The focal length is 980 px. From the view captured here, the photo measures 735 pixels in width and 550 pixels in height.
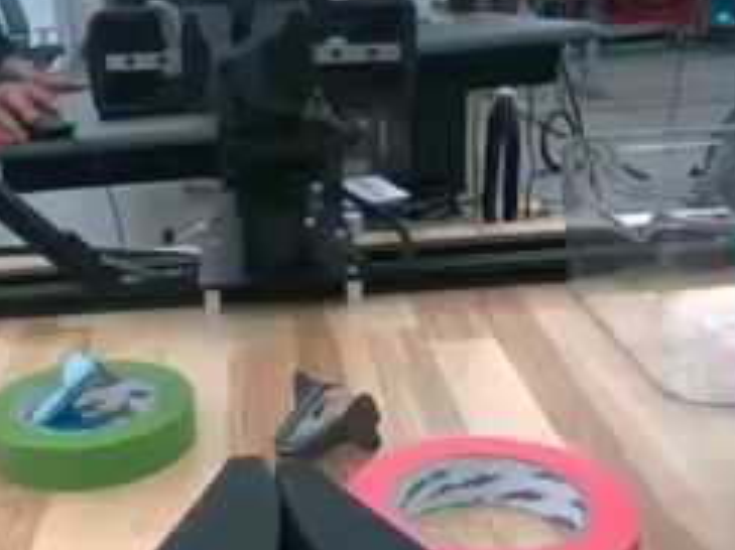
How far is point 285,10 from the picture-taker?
55.3cm

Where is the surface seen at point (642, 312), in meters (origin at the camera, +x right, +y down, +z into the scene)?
(0.171, 0.025, 0.671)

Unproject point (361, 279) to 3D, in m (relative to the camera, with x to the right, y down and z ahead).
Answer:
(-0.008, 0.004, 0.755)

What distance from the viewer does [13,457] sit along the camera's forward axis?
486mm

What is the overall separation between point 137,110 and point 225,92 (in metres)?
0.068

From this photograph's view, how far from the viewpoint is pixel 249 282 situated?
0.738 metres

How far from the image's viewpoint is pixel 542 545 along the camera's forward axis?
1.411 ft

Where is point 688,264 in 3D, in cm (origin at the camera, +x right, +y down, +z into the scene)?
(20.3, -0.5, 69.1)

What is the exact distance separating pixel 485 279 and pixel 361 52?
10.23 inches

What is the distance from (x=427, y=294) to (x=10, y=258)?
35.1cm

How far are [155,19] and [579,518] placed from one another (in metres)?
0.356

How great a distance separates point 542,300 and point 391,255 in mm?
128

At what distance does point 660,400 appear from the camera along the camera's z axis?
1.880ft

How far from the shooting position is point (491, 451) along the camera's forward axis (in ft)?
1.533

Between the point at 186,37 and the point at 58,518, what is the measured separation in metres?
0.280

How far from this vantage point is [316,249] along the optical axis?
2.500 feet

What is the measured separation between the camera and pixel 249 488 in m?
0.093

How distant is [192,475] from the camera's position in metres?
0.497
